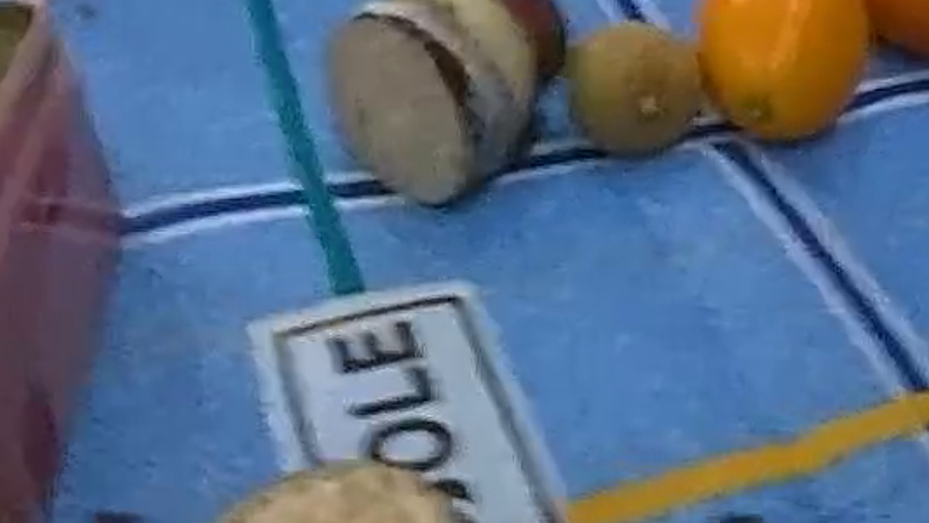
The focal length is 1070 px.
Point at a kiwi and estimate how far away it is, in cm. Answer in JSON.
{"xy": [635, 88], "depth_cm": 18.9}
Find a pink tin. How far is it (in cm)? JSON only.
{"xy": [39, 192], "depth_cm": 15.2}
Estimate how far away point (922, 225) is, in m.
0.180
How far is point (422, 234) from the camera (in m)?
0.188
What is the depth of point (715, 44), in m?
0.193
